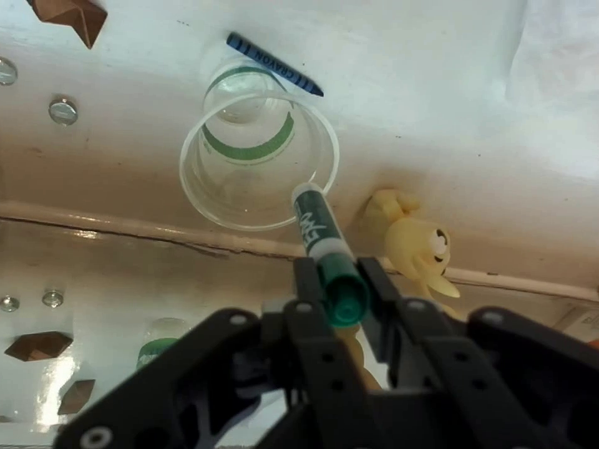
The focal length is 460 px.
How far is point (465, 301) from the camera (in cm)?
55.9
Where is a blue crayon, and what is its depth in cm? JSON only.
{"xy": [237, 42], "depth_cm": 32.2}
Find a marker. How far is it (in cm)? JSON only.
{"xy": [345, 301], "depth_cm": 15.0}
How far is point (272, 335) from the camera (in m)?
0.123
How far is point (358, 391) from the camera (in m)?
0.088
